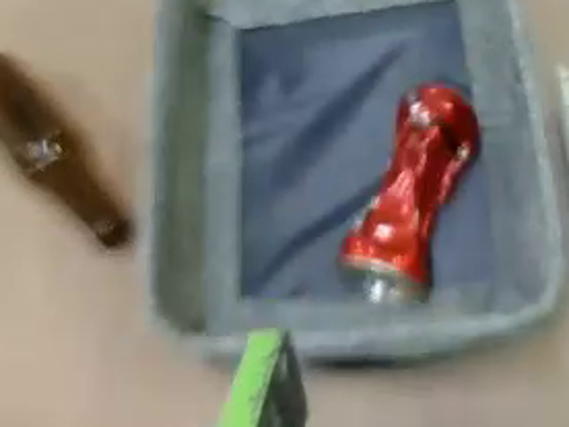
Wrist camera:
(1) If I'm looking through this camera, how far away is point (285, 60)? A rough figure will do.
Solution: I'd estimate 51 centimetres.
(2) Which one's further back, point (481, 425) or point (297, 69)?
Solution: Farther: point (297, 69)
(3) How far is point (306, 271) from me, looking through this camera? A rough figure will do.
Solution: Point (306, 271) sits about 47 centimetres away.
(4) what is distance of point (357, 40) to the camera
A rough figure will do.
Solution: Roughly 51 centimetres.
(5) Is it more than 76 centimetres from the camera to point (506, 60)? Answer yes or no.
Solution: No.
